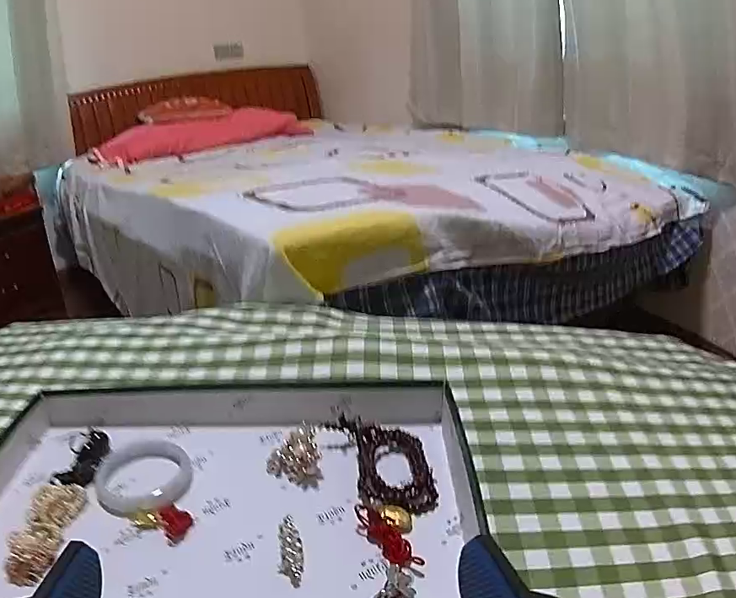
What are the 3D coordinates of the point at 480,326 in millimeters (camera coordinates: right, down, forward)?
(128, 28, 578)

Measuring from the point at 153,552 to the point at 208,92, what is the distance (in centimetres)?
268.2

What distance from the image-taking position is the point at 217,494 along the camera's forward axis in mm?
303

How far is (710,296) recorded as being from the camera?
1.433m

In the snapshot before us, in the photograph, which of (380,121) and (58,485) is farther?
(380,121)

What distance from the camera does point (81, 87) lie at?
6.998 ft

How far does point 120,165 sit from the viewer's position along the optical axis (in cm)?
185.0

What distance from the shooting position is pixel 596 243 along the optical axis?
1.020 metres

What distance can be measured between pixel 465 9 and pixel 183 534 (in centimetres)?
207.6

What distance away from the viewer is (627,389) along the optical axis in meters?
0.427

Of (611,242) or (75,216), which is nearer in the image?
(611,242)

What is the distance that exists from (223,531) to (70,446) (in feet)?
0.546

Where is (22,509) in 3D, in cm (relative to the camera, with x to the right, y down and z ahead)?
(-23.7, 13.7, 27.6)

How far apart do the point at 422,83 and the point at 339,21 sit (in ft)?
2.586

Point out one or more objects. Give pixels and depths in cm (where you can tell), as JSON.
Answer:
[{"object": "crystal brooch", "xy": [290, 548], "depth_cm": 26.2}, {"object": "dark red bead bracelet", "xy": [391, 471]}, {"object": "white jade bangle", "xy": [147, 479]}, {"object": "red tassel", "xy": [389, 538], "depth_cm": 25.9}]

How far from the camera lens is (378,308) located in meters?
0.699

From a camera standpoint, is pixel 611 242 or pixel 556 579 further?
pixel 611 242

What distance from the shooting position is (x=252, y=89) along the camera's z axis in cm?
266.6
